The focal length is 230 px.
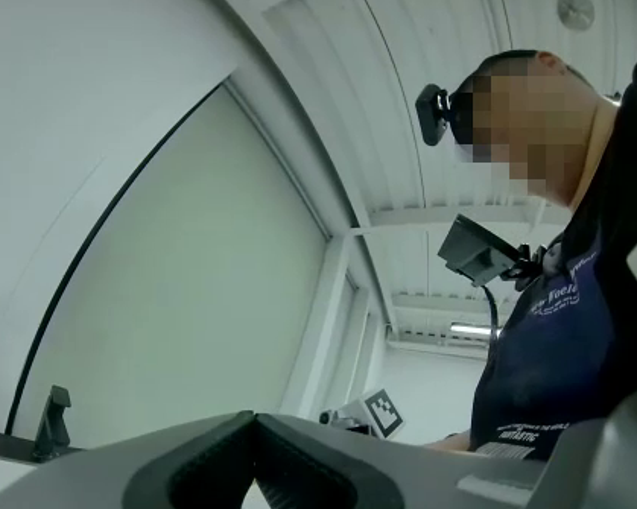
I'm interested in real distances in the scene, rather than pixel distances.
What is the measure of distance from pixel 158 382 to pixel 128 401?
144 millimetres

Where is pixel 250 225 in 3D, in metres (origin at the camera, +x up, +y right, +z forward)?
(0.165, -0.361, 1.222)

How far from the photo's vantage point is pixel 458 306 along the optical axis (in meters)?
2.822

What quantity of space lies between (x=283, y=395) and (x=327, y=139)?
1.761 metres

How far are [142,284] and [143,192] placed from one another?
351 millimetres

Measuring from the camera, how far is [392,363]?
3.595 metres

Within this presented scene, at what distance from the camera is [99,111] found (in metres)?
0.449

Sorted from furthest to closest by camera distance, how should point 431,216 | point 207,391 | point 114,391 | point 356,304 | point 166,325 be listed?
point 356,304
point 431,216
point 207,391
point 166,325
point 114,391

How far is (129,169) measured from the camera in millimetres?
548

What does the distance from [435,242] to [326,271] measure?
110.0 cm

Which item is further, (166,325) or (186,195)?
(186,195)

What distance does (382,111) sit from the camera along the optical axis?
1438 mm

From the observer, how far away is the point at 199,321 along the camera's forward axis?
0.870 m

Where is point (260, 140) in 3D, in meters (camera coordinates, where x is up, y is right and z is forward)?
(0.713, -0.318, 1.362)

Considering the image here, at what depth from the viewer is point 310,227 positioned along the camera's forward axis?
188.3 centimetres

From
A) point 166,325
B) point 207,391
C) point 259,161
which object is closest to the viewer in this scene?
point 166,325

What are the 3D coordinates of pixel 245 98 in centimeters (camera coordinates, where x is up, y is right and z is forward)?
(91.4, -35.4, 119.2)

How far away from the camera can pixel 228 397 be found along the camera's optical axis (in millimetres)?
977

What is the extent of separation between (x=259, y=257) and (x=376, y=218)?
125.0 centimetres

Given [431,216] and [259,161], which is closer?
[259,161]

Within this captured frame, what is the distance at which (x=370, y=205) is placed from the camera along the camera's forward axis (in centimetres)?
209.7

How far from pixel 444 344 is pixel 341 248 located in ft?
8.694

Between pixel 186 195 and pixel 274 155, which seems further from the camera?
pixel 274 155
